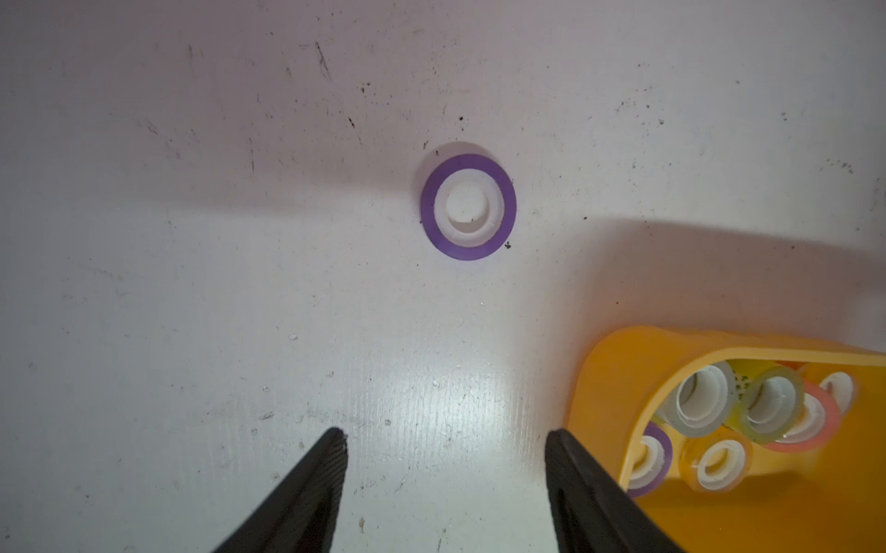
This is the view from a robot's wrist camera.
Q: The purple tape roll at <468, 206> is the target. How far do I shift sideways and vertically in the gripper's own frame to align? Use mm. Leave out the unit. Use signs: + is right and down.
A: (15, -40)
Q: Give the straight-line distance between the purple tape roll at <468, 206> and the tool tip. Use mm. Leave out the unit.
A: 119
